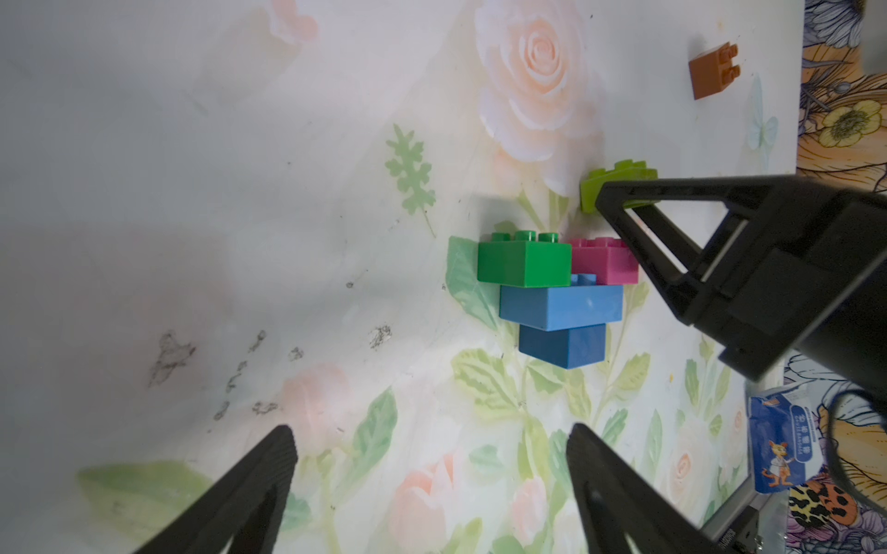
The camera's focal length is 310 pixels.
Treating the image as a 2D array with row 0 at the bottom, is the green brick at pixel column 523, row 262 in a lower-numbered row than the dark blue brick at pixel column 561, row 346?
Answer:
no
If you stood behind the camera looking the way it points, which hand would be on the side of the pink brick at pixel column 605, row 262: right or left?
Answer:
right
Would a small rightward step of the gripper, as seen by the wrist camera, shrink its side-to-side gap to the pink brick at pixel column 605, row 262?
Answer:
yes
